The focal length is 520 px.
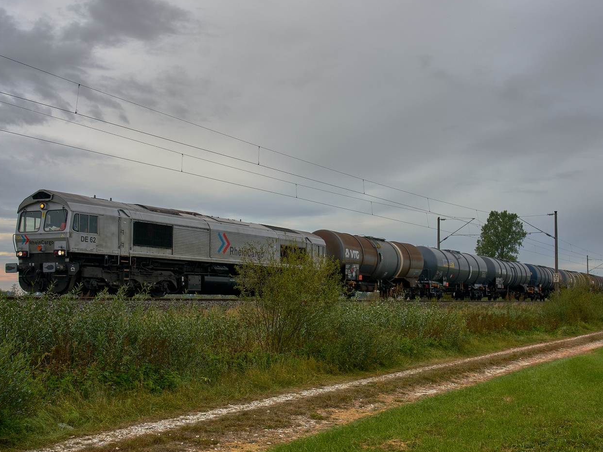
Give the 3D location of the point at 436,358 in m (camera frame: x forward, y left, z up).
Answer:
(15.36, -4.09, -4.03)

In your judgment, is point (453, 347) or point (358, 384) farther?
point (453, 347)

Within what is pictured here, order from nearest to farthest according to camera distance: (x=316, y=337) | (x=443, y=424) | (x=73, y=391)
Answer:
(x=443, y=424) < (x=73, y=391) < (x=316, y=337)

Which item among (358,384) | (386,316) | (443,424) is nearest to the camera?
(443,424)

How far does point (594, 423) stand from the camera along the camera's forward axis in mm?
6810

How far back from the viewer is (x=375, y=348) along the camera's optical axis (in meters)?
13.3

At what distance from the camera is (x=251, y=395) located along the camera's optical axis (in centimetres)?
975

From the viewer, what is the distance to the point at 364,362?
13.0m

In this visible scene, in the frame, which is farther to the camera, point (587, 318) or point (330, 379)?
point (587, 318)

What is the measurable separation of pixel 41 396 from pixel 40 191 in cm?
1497

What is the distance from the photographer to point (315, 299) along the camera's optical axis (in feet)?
42.4

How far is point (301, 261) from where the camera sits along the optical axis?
42.9ft

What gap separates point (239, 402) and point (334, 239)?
2080 centimetres

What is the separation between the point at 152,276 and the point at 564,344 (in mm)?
17591

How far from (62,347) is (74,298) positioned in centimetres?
126

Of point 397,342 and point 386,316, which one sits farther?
point 386,316

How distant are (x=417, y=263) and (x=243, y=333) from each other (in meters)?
24.1

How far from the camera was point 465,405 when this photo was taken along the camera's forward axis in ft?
27.2

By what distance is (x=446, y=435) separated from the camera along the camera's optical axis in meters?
6.67

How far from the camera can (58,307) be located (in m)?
9.87

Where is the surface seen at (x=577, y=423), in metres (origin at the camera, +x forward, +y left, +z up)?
(6.80, -3.77, -2.71)

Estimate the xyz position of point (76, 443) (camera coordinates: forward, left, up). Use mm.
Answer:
(6827, 2853, -2770)

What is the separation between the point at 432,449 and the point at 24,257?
19.3 m
